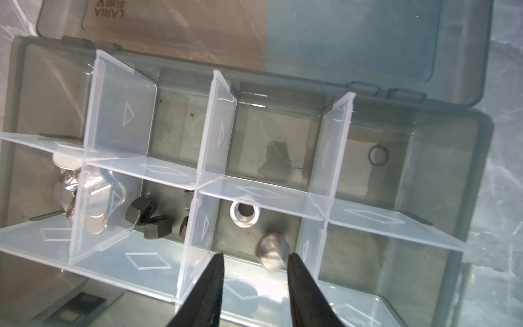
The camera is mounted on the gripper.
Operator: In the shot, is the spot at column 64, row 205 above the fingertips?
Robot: Yes
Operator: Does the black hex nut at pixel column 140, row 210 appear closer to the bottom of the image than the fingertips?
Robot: No
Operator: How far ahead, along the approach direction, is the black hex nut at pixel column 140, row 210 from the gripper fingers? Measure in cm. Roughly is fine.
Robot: Roughly 5 cm
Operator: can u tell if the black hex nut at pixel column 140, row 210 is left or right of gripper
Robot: Left
